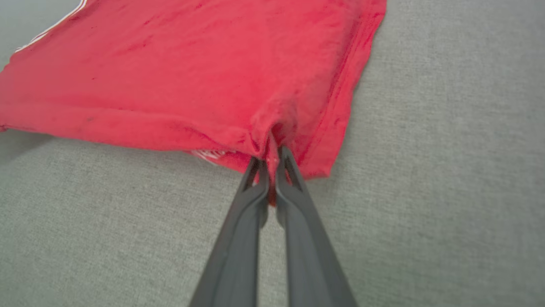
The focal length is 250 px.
(1) Which one is deeper in the image, the red cloth at (190, 63) or pixel (517, 157)?
Solution: The red cloth at (190, 63)
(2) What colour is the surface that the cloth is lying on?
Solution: Grey
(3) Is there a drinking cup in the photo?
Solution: No, there is no drinking cup in the photo.
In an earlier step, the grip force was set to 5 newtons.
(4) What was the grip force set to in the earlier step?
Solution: The grip force was set to 5 newtons.
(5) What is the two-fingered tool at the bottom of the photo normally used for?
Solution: It is normally used for gripping and picking things up.
(6) Please give distance of the red cloth at (190, 63) from pixel (185, 66). [centimeters]
Solution: About 0.6 centimetres
